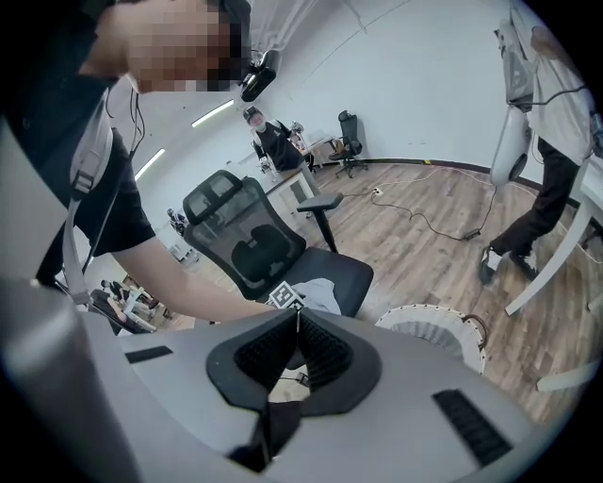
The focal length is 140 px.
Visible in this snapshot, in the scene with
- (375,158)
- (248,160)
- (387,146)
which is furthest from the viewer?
(248,160)

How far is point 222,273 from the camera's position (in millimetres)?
2165

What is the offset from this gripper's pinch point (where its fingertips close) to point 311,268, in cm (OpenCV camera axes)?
(5.4, 9.7, 60.2)

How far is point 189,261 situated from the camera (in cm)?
366.3

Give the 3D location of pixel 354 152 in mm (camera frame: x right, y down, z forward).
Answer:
(945, -1550, 2252)

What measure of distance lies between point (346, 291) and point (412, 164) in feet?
8.010

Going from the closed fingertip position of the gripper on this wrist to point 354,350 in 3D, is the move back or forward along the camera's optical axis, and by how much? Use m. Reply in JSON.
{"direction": "back", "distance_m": 0.052}

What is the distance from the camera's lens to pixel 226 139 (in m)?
3.765

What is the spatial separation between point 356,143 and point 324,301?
2697 mm

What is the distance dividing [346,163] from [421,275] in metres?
2.739

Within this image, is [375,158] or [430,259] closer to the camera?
[430,259]

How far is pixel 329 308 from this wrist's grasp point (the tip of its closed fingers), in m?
0.424

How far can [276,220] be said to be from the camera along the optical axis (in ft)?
2.684

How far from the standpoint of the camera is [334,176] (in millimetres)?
2844

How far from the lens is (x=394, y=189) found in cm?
157.3

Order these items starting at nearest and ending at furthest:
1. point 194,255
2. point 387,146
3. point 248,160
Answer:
point 387,146 → point 194,255 → point 248,160

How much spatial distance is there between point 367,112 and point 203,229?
2.842 metres

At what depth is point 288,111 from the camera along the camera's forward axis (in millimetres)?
3184

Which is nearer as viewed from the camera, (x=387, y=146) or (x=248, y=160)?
(x=387, y=146)

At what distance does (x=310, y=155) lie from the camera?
332.7cm

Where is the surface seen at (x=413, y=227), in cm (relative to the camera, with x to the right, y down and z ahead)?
(96.5, -9.4, 105.6)

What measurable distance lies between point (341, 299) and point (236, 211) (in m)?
0.690

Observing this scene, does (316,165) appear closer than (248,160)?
Yes

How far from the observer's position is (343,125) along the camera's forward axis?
2.210 meters

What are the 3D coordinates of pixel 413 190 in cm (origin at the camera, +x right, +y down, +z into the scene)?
(131.0, -57.3, 138.7)

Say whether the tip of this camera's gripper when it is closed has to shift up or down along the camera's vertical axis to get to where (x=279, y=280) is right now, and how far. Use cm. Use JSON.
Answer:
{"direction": "down", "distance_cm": 19.2}

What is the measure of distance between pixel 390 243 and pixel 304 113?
3630mm
